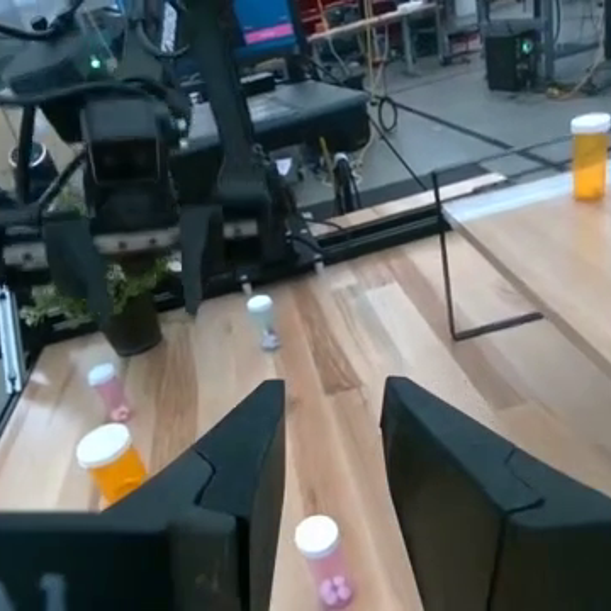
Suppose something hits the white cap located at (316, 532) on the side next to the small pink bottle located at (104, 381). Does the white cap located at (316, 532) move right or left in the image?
Right
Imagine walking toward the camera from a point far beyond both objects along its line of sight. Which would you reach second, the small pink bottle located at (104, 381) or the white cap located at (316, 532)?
The white cap
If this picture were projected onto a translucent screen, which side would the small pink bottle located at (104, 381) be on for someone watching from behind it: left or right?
Right
